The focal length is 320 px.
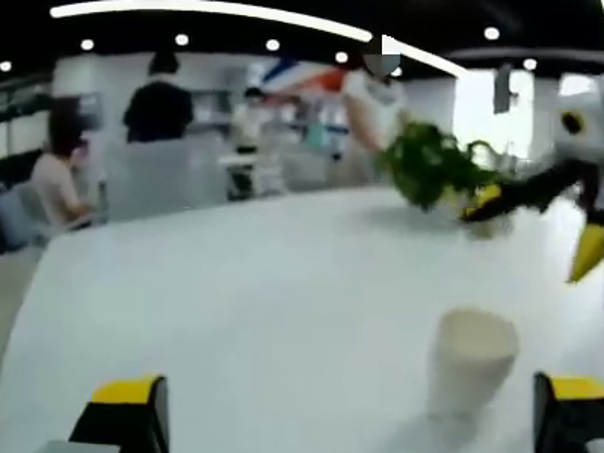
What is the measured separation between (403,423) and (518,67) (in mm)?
6197

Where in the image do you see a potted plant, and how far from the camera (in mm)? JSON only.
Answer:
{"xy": [434, 165], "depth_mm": 766}

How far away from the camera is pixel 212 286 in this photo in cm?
55.6

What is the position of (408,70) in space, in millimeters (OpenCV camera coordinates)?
(2210, -3438, 6156)

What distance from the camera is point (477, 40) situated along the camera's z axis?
3987 millimetres

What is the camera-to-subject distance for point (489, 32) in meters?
3.162

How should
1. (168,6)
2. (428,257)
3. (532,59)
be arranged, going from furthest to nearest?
(532,59)
(168,6)
(428,257)

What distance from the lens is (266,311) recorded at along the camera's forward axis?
0.476 meters

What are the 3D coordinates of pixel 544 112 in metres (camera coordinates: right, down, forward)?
(4.047, -2.044, 4.109)

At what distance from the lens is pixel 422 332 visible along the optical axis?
40.6cm

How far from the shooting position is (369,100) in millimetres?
1628

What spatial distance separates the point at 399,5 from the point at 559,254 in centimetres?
406.9

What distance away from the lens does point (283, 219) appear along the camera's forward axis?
98.5 centimetres

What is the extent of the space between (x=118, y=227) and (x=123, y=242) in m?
0.182

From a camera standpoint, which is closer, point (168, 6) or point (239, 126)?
point (168, 6)

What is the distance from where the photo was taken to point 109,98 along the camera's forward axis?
3967 millimetres

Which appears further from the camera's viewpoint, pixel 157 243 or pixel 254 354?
pixel 157 243

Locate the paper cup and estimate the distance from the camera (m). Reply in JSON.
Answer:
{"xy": [471, 361], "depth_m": 0.193}

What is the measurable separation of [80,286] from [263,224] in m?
0.536
